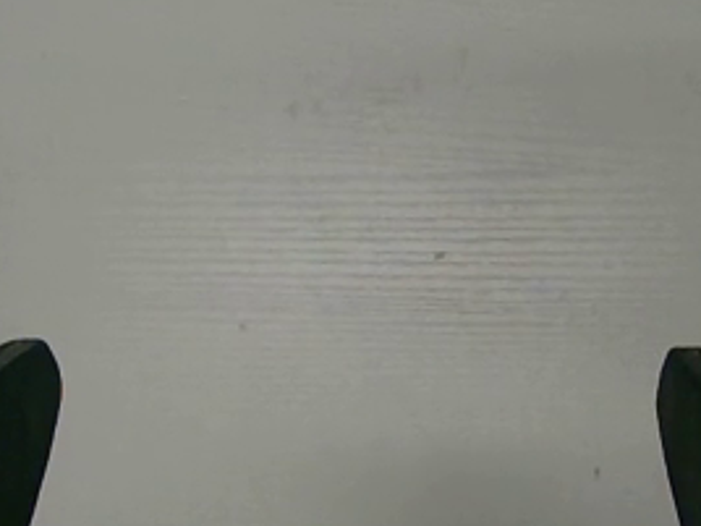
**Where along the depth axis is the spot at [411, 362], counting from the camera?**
36.1 cm.

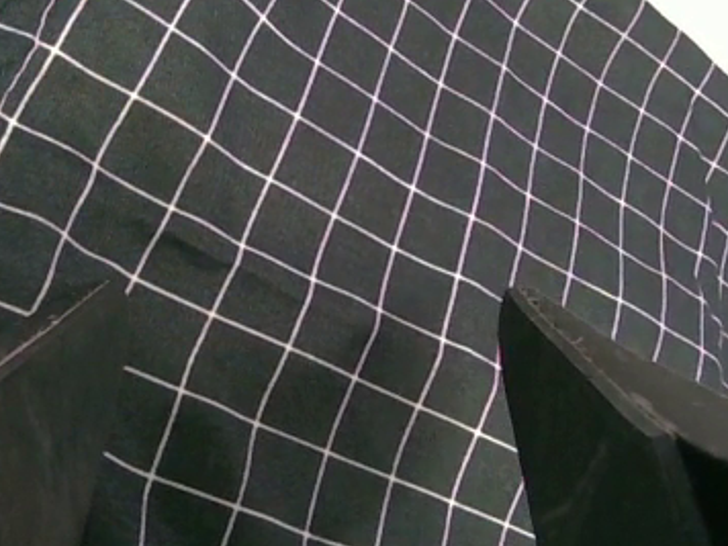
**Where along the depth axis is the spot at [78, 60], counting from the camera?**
14.4 cm.

